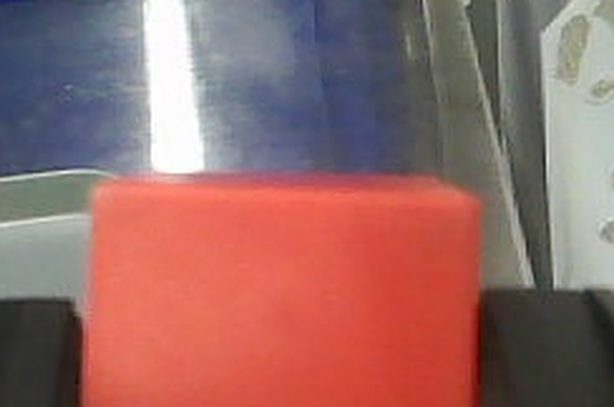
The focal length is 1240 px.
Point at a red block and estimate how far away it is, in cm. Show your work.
Pixel: (283, 320)
Edge pixels: (84, 377), (474, 389)
Span in the image = sqrt((474 - 84)^2 + (389 - 377)^2) = 390 px
Physical span ≈ 3.3 cm
Depth = focal length * physical span / span in the image = 1240 * 3.3 / 390 = 10.5 cm
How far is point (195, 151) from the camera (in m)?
0.498
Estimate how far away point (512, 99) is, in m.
1.020
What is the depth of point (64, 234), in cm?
46.5
